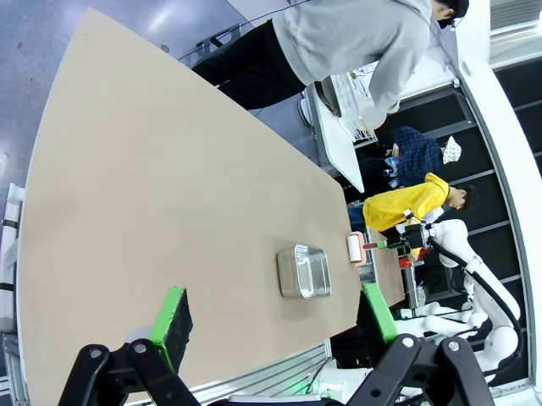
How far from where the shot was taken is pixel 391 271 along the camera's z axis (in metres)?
2.449

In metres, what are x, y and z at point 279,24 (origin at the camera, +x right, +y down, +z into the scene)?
(0.035, -0.685, 1.008)

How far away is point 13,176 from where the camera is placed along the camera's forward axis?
840 millimetres

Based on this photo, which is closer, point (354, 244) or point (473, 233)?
point (354, 244)

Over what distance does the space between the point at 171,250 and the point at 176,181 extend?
0.380ft

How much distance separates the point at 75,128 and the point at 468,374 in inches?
17.37

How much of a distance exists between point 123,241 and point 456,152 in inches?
115.33

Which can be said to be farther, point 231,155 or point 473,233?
point 473,233

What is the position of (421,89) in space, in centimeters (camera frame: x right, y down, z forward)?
(248.5, -195.2, 439.3)

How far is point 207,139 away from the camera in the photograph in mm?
584

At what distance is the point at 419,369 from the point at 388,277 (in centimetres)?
241.0

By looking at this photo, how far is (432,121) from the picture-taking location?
14.523ft

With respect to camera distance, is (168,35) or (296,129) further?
(296,129)

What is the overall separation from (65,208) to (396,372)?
1.188ft

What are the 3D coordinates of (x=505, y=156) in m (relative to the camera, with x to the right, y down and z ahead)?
(3.332, -0.733, 3.426)

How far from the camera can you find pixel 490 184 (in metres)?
3.764

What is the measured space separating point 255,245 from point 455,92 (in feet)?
16.881

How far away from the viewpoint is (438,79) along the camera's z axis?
422.6 centimetres

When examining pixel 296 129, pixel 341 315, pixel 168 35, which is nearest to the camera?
pixel 341 315

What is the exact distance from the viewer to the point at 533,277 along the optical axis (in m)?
2.962

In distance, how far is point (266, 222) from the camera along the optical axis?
27.15 inches

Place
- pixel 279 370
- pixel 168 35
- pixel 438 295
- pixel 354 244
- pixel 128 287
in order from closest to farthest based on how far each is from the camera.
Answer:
pixel 128 287 < pixel 279 370 < pixel 354 244 < pixel 168 35 < pixel 438 295

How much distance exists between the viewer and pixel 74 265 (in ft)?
0.978
